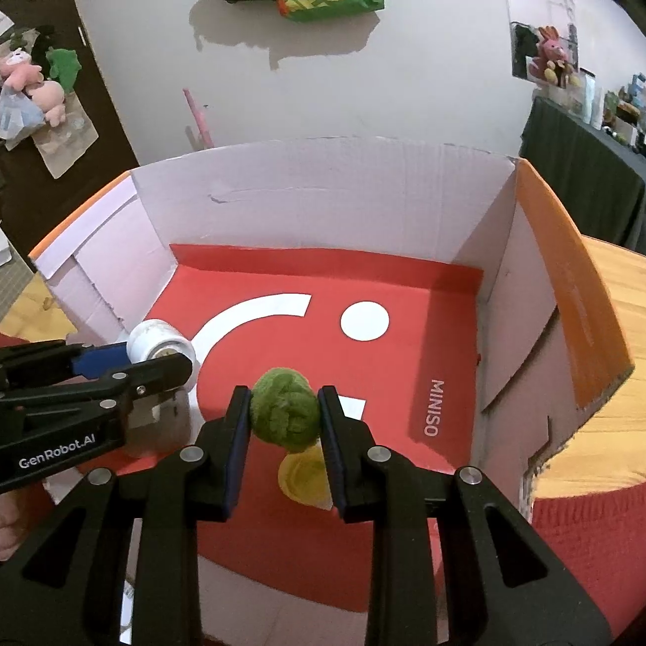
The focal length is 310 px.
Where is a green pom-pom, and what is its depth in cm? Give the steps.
Location: (285, 413)
Edge pixels: (251, 410), (319, 410)
Apparent size = 319 - 251 = 68 px
True size ≈ 2.4 cm
Distance from the camera = focal length · true size / apparent size = 310 · 2.4 / 68 = 10.9 cm
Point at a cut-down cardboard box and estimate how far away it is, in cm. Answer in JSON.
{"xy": [432, 283], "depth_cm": 19.3}
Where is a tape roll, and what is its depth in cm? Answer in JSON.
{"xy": [153, 339], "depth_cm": 15.6}
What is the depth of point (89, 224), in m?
0.185
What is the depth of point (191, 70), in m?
0.928
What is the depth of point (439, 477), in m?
0.067
